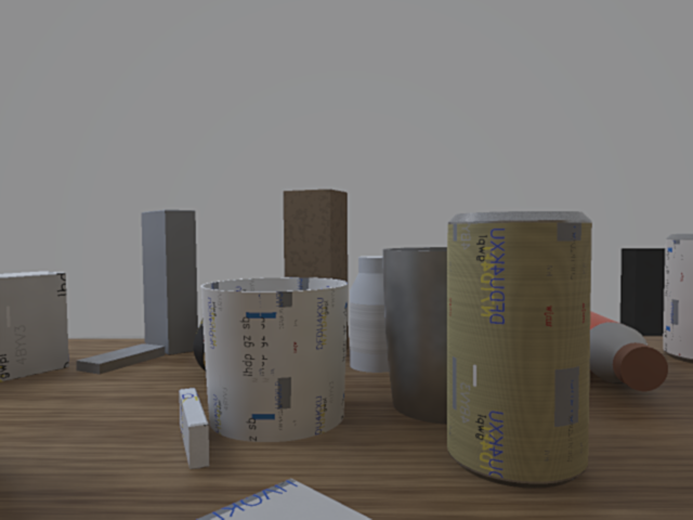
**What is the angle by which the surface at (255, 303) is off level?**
88 degrees

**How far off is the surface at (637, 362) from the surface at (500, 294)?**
18.1 centimeters

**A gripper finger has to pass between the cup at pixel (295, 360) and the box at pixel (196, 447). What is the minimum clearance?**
0.6 centimeters

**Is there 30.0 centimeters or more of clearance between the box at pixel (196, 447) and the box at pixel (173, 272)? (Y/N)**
N

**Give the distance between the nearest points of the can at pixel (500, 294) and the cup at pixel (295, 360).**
6.5 centimeters

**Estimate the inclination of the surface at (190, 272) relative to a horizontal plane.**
90 degrees

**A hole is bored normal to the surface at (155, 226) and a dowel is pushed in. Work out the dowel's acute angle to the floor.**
0 degrees

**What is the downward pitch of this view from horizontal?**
3 degrees

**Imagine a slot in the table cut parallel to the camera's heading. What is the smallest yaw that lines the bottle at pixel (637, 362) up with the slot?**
6 degrees

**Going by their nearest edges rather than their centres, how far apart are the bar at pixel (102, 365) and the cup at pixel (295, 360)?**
14.5 centimeters

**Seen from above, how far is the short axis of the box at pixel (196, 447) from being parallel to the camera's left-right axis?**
22 degrees

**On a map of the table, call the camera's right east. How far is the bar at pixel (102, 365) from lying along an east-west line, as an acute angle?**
65 degrees

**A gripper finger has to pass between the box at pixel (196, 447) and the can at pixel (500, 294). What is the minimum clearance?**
11.7 centimeters

